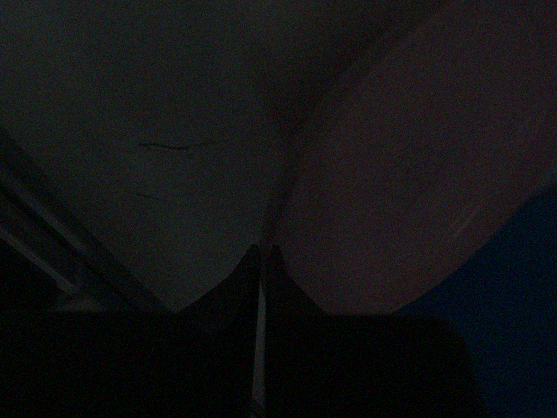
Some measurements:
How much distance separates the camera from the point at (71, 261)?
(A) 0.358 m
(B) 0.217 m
(B) 0.217 m
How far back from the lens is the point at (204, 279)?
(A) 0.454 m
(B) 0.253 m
(B) 0.253 m
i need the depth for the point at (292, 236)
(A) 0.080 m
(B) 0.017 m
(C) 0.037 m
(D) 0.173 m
(D) 0.173 m
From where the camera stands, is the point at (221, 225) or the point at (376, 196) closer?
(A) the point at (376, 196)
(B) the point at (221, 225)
(A) the point at (376, 196)
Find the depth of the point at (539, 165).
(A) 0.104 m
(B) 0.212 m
(B) 0.212 m
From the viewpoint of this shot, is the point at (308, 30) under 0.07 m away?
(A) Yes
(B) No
(B) No
